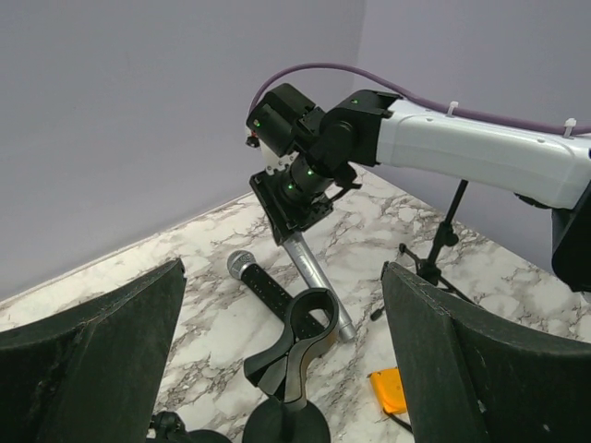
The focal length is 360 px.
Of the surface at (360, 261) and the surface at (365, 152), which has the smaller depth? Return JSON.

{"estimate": "surface at (365, 152)"}

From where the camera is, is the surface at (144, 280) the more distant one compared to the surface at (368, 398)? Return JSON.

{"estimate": false}

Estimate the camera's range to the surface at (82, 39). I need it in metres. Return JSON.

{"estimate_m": 0.480}

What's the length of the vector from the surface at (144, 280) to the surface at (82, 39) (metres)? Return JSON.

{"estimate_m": 0.511}

